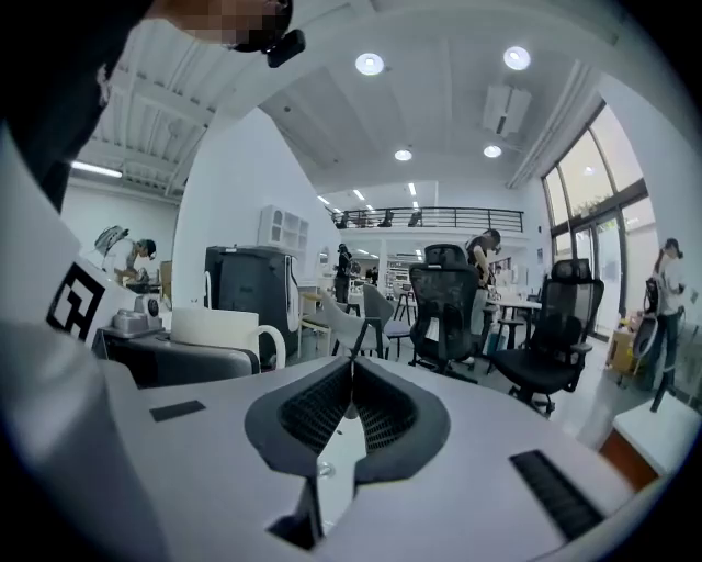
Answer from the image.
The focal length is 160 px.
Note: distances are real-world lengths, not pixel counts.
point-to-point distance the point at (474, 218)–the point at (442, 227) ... 1.1 metres.
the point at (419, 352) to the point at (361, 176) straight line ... 6.7 metres.
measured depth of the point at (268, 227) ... 2.5 metres.
